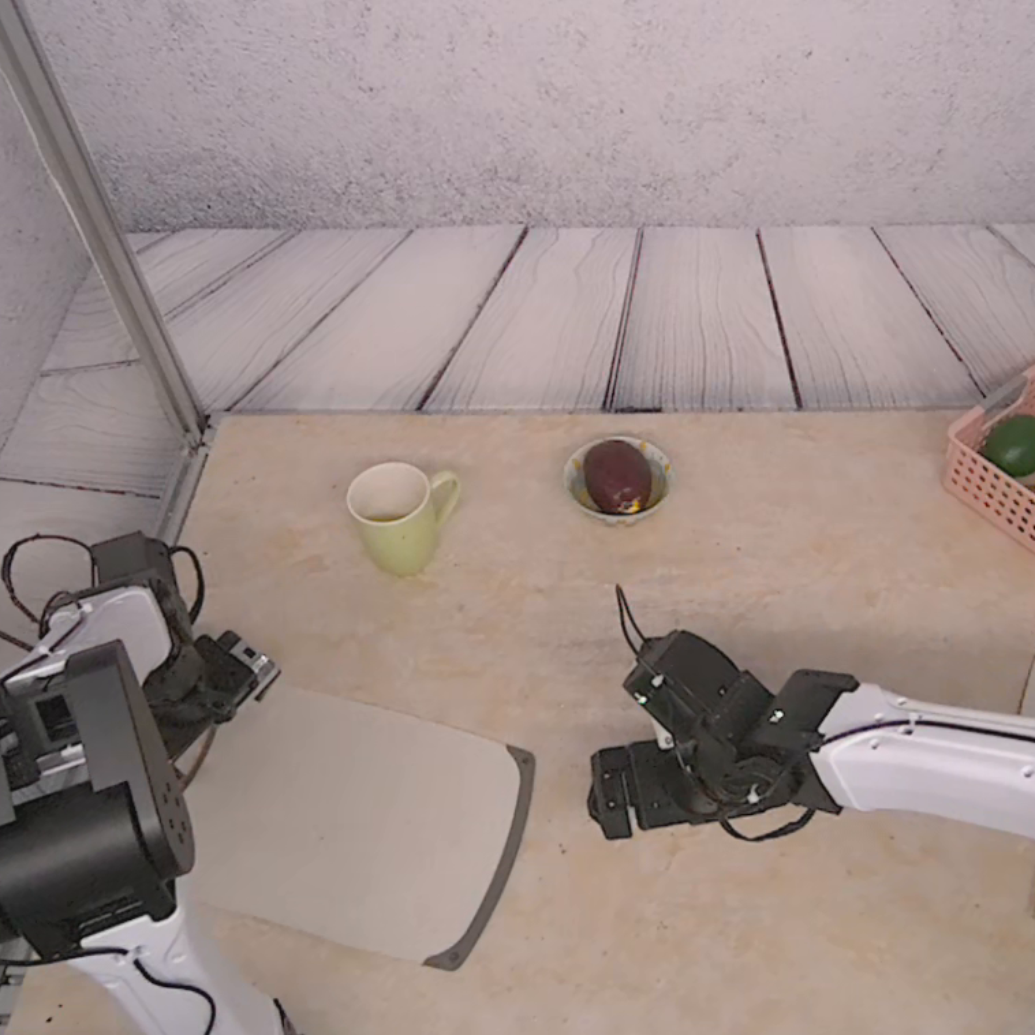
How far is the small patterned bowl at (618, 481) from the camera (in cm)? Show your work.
Opposite edges: (564, 481), (671, 481)
Real size ≈ 11.6 cm
Size in the image = 671 - 564 = 107 px
Focal length ≈ 1030 px
Distance = focal length × real size / size in the image = 1030 × 11.6 / 107 = 111.7 cm
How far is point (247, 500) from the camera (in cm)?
116.9
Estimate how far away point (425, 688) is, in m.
1.004
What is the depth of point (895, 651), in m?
1.027
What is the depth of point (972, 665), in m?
1.019
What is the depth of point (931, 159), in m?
1.020
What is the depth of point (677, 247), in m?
1.098
